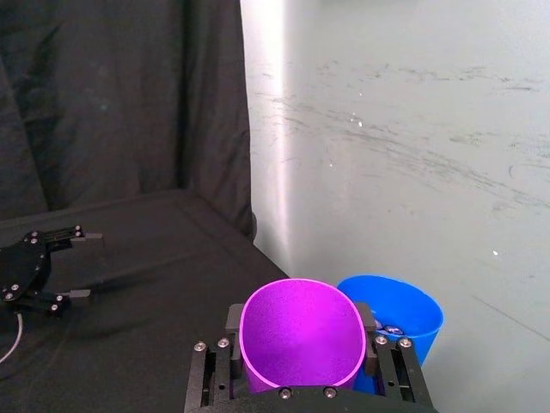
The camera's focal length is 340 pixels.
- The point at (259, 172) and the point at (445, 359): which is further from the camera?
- The point at (259, 172)
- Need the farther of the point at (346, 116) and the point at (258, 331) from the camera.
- The point at (346, 116)
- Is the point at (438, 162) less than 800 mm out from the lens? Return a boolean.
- True
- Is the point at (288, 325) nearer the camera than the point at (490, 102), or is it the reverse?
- The point at (288, 325)
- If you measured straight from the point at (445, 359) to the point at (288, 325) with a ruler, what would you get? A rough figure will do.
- 615 mm
